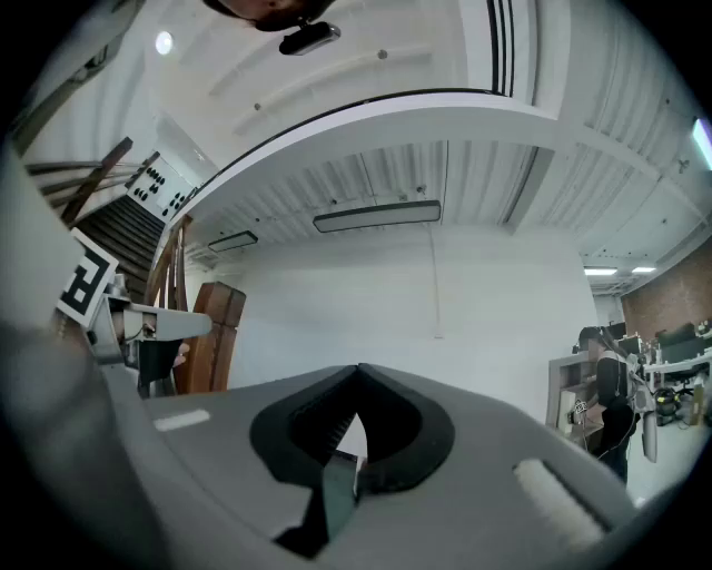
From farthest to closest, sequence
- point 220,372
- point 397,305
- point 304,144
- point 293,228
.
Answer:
point 293,228, point 397,305, point 304,144, point 220,372

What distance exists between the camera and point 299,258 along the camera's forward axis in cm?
219.6

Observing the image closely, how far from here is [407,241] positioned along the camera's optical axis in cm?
176.1

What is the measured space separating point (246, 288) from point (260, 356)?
114.6 centimetres

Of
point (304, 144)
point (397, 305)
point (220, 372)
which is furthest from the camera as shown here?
point (397, 305)

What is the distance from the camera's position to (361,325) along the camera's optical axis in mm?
1555

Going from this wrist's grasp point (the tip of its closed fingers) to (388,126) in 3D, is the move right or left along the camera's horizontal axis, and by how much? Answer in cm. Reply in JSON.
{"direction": "right", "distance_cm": 19.1}

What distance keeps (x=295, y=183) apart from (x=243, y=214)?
1.062 m

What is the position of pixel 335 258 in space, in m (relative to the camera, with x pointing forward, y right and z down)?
(1.986, -0.258, -0.279)

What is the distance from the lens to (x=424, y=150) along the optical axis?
3.317ft

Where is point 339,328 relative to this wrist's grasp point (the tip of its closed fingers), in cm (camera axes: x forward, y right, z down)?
(150.2, -16.1, 40.7)

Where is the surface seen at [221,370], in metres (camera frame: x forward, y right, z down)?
(0.478, -0.497, 0.325)

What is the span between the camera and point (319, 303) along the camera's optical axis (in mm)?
1803

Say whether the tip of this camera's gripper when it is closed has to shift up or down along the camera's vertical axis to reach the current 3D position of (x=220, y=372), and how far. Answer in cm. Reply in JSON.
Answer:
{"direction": "down", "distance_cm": 27.9}

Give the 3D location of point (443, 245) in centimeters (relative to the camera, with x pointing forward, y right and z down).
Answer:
(159.9, 88.9, -37.7)

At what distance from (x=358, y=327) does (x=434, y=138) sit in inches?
61.92

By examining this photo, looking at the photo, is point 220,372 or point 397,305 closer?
point 220,372

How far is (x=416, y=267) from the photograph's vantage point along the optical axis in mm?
1603

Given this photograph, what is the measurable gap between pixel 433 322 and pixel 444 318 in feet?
0.332

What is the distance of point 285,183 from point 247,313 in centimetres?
180.2

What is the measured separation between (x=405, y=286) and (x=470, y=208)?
1.019 m

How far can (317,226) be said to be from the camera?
150.8 centimetres

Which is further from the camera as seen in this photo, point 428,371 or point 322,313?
point 322,313

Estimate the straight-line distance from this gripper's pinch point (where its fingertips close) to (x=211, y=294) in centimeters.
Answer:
61.4

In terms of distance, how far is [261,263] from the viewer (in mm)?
2472

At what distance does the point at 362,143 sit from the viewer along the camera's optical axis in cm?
88.0

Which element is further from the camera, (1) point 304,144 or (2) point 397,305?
(2) point 397,305
